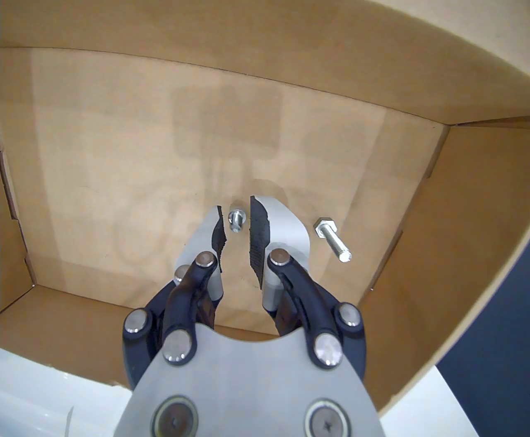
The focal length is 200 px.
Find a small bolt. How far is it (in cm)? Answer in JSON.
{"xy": [236, 220], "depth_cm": 13.3}
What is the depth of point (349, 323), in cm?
6.5
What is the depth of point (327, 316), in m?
0.07
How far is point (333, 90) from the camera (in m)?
0.10
